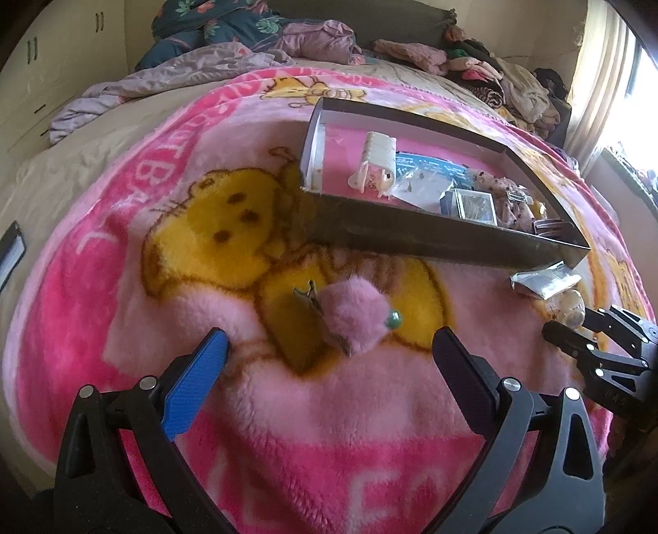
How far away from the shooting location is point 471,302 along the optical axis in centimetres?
15.6

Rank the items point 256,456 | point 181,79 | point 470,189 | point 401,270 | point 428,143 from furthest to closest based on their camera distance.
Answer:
point 181,79
point 428,143
point 470,189
point 401,270
point 256,456

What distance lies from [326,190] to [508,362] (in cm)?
19.1

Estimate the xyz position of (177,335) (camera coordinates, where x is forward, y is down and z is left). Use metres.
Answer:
(0.108, 0.037, 0.076)

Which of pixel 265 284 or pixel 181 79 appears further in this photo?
pixel 181 79

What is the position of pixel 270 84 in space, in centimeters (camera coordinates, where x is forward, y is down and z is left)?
(41.1, -36.0, 11.7)

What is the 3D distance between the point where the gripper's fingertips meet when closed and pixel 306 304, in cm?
1.8

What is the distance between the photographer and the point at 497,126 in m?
0.56

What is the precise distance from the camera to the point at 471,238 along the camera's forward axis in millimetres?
152

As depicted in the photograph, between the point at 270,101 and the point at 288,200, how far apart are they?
274mm

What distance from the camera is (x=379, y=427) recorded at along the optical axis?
10.5 cm

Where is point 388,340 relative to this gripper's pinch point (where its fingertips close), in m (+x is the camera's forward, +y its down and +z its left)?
(0.004, 0.009, -0.034)

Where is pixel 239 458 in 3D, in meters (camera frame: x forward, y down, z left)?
(0.086, 0.090, 0.041)

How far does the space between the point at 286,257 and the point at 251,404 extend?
0.09 m

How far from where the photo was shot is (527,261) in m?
0.17

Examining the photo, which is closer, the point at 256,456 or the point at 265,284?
the point at 256,456

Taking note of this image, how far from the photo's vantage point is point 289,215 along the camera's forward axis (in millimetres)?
176

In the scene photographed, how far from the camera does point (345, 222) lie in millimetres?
149

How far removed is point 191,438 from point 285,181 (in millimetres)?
193

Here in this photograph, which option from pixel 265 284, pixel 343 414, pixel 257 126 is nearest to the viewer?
pixel 343 414

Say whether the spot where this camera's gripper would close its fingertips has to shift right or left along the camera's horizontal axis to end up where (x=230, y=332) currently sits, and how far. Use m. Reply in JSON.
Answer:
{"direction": "left", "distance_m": 0.047}

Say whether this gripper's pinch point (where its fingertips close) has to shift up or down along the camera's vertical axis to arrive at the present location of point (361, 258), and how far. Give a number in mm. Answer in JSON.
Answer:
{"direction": "up", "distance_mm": 37}

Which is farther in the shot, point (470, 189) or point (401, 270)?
point (470, 189)

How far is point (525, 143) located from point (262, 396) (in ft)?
2.76

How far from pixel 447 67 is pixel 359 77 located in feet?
4.29

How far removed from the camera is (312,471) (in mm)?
85

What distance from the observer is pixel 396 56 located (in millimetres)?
1191
